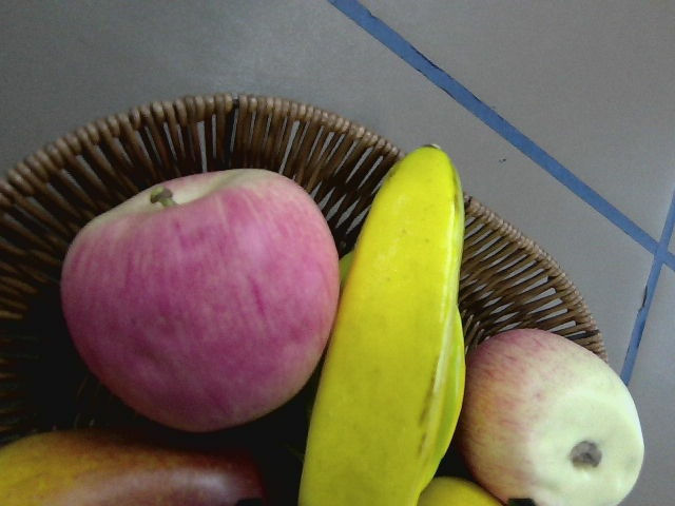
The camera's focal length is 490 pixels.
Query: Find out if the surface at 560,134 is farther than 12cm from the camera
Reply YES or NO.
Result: YES.
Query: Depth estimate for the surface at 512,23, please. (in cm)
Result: 28.8cm.
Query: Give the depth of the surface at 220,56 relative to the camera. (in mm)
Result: 214mm.
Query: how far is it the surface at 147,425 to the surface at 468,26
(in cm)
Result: 25.5cm.
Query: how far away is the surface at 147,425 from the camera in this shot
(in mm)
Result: 159mm.
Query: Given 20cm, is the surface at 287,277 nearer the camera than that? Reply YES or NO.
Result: YES.
